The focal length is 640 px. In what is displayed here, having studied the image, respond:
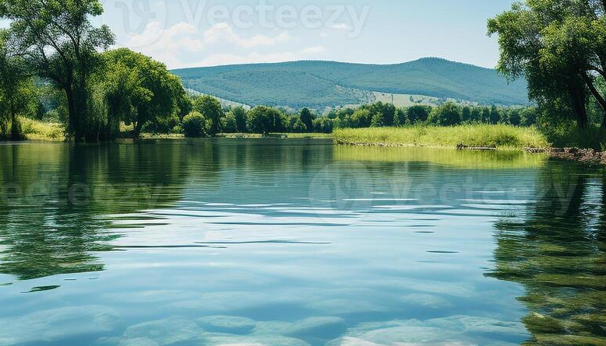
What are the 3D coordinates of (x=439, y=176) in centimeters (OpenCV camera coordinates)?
(541, 19, 2562)

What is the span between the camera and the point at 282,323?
6129 mm

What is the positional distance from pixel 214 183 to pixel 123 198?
602cm

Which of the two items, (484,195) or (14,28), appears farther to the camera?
(14,28)

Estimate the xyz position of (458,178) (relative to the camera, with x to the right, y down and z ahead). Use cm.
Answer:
(580, 26, 2412)

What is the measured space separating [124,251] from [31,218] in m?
4.63

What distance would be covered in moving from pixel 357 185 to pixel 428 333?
54.3 ft

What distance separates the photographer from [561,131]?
4615 centimetres

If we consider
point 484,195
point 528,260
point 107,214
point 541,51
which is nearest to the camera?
point 528,260

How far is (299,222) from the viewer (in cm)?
1325

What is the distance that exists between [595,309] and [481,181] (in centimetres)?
1623

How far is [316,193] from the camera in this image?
19508 mm

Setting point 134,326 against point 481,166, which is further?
point 481,166

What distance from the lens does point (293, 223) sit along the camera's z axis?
43.1 ft

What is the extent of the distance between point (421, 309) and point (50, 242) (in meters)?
6.66

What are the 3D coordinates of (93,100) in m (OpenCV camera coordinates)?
(-23.09, -7.82, 70.02)

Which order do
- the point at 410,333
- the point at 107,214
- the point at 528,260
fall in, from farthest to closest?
the point at 107,214 > the point at 528,260 > the point at 410,333

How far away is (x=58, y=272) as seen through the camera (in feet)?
26.7

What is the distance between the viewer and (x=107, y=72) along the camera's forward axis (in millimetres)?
78701

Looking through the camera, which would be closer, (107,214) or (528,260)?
(528,260)

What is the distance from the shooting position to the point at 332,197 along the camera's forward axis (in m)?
18.4

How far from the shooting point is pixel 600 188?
1971cm

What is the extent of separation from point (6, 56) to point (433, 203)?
63.9m
